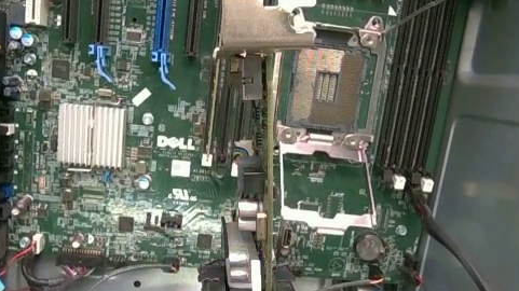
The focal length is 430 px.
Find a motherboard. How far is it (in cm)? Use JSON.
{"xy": [140, 124], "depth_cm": 29.7}
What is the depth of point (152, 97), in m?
0.294
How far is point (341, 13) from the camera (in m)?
0.288
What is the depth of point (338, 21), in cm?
28.8
